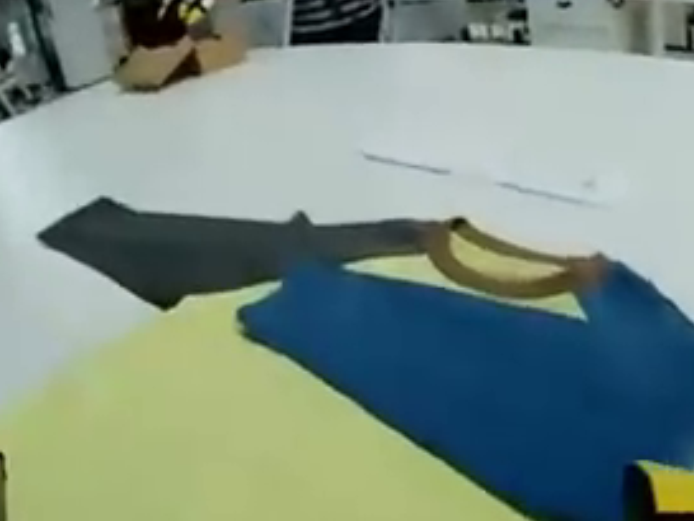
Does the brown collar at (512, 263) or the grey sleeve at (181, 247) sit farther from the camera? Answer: grey sleeve
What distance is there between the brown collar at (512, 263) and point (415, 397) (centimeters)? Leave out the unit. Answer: 14.2
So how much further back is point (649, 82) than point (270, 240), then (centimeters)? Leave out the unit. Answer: 23.4
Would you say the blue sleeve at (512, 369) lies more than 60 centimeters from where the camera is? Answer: no
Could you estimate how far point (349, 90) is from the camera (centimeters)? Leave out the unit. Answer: 89.0
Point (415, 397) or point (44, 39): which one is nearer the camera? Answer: point (415, 397)
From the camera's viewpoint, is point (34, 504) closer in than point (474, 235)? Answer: yes
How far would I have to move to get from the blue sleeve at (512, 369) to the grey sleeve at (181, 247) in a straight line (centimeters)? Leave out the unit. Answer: 31.5
